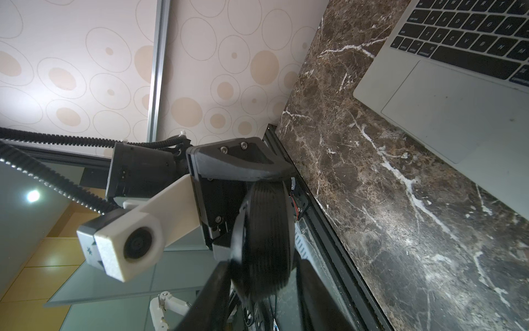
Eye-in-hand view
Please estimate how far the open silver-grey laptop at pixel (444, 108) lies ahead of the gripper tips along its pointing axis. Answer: 7.5 inches
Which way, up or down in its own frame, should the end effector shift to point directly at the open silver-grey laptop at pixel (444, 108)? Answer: up
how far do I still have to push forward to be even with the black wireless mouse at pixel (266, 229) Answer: 0.6 inches
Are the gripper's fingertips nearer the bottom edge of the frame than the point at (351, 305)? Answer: no
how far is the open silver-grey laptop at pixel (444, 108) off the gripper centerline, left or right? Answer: 9.4 inches right
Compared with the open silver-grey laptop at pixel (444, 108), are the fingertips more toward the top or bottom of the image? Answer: bottom
